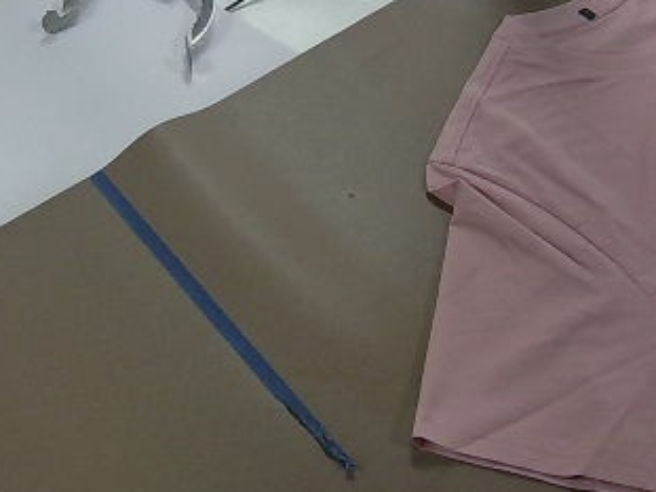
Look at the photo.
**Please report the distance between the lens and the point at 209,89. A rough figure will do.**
32 inches

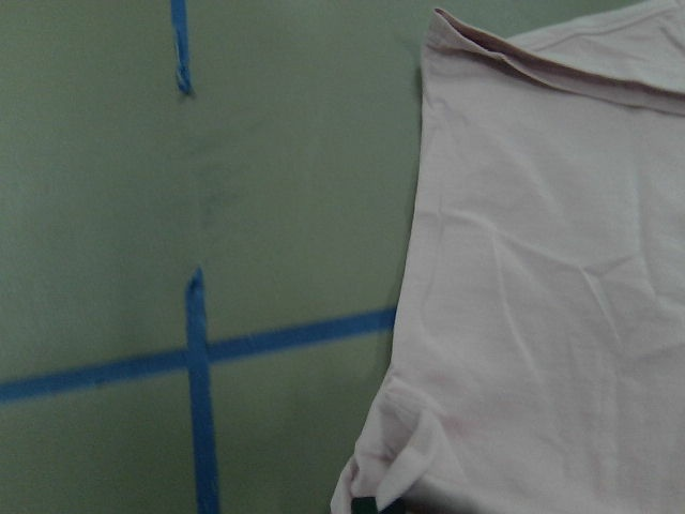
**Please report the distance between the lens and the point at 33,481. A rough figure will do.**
9 inches

